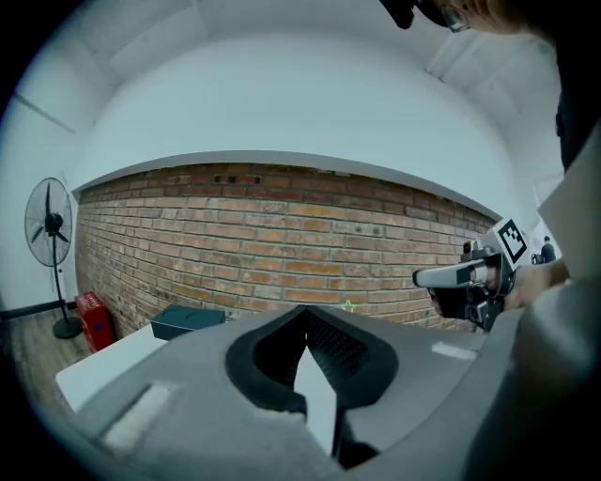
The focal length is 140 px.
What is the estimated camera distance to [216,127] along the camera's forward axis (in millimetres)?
429

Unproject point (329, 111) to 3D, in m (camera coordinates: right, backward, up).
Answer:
(0.108, -0.452, 0.514)

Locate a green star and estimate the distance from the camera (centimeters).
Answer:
(349, 305), 55.8 centimeters

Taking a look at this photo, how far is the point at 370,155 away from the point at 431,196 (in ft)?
1.629

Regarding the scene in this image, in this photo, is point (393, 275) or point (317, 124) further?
point (393, 275)

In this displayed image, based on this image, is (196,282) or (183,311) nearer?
(183,311)

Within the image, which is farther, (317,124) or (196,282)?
(196,282)

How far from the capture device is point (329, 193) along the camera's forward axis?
1.901ft

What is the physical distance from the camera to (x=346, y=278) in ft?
1.854

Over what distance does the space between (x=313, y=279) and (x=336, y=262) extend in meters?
0.118

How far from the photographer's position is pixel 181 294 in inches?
20.77

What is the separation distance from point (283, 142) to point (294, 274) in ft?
1.629

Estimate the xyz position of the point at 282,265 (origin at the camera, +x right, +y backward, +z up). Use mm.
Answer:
(-80, -556, -106)

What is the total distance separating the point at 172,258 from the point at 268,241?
490mm

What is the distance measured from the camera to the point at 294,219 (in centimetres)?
56.8

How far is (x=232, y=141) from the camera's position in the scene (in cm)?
42.8

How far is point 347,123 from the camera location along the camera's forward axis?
1.483ft

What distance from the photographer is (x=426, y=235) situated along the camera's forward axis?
0.595m
